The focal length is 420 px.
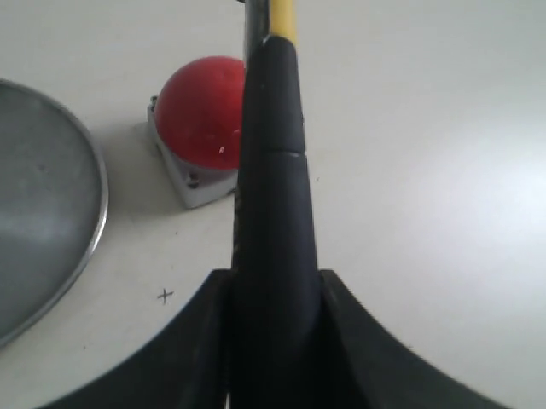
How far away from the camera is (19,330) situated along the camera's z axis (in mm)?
227

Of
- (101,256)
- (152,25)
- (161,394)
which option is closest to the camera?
(161,394)

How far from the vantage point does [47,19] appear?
0.37 m

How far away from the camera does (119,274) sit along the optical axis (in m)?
0.27

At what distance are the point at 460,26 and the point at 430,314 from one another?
1.207 feet

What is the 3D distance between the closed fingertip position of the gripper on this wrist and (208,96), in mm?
180

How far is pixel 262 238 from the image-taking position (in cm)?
9.6

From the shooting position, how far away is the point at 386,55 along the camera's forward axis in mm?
447

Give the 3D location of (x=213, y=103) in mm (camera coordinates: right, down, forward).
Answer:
(-37, -53, 270)

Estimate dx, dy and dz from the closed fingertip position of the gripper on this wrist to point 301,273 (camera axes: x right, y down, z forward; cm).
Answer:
(0.5, -1.2, -2.7)

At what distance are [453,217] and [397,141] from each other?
83 millimetres

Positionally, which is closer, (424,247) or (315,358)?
(315,358)

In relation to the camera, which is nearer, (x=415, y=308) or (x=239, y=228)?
(x=239, y=228)

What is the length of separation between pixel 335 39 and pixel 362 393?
425 mm

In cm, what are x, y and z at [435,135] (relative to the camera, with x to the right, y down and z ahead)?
(15.6, -4.8, 40.0)

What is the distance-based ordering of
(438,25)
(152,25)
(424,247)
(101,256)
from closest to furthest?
(101,256) < (424,247) < (152,25) < (438,25)

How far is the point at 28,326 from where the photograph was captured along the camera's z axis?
229 millimetres

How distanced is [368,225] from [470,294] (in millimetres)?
90

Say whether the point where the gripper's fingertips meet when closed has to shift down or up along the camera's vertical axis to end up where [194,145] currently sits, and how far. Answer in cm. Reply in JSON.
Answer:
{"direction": "up", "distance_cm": 5.8}

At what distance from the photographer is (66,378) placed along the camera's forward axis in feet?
0.76

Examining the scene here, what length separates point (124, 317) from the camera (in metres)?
0.26

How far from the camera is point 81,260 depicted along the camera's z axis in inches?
9.93

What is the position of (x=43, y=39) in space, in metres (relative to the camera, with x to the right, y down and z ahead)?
(-0.190, -0.122, 0.354)

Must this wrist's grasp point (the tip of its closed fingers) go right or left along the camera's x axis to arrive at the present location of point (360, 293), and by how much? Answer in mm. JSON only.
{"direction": "right", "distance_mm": 61}

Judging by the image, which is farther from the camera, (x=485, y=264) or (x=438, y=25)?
(x=438, y=25)

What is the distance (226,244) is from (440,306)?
0.16m

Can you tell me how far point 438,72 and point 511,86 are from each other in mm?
88
